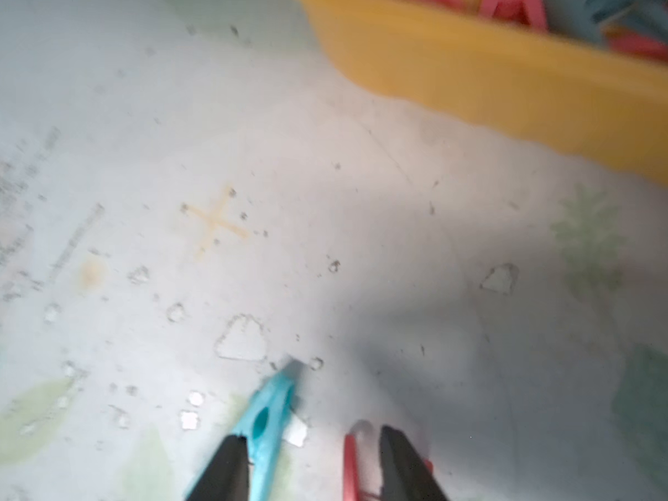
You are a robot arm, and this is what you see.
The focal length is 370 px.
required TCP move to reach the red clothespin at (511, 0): Right: 2.8 inches, up: 3.9 inches, forward: 3.4 inches.
